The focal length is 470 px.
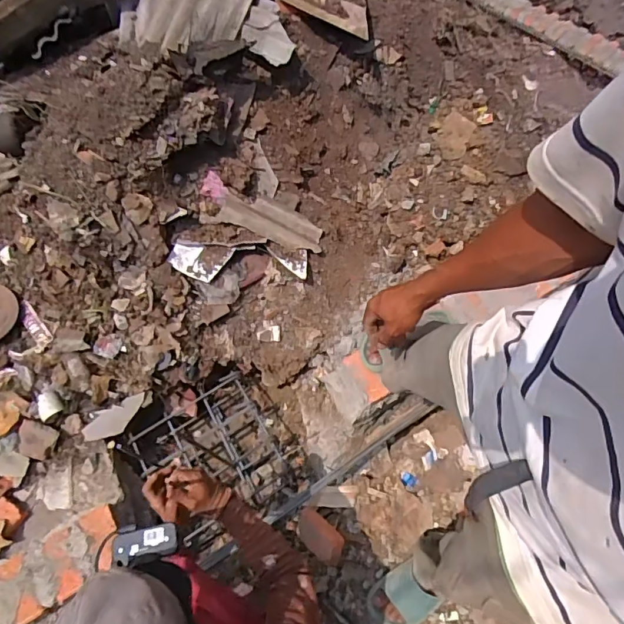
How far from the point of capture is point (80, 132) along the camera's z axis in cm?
129.0

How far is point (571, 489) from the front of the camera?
335 mm

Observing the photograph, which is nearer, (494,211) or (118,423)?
(118,423)

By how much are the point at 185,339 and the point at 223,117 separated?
2.221 feet

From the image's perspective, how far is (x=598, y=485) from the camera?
305mm

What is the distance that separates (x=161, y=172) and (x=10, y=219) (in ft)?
1.653

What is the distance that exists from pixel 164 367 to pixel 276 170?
70.5cm

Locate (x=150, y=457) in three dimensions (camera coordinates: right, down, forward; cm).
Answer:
(-52.8, 47.6, 152.9)

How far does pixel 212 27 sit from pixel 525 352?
1.475m

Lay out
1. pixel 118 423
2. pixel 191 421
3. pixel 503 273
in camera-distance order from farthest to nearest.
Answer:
pixel 191 421 > pixel 118 423 > pixel 503 273

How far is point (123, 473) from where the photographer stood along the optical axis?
137.1 centimetres

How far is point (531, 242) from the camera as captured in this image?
0.444 metres

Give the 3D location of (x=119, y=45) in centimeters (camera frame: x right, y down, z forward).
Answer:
(-62.2, -86.4, 151.5)

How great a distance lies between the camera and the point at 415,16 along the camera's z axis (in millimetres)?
1639

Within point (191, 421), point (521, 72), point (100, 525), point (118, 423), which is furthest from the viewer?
point (521, 72)

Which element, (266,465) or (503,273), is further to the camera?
(266,465)

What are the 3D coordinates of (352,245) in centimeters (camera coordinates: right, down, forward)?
(13.5, -21.8, 154.3)

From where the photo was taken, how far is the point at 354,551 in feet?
4.195

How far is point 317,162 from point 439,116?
0.458 m

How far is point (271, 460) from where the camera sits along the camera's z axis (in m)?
1.576

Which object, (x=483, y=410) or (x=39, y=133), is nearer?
(x=483, y=410)

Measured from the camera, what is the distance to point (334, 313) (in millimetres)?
1521

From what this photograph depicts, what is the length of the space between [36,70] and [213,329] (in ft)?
3.266
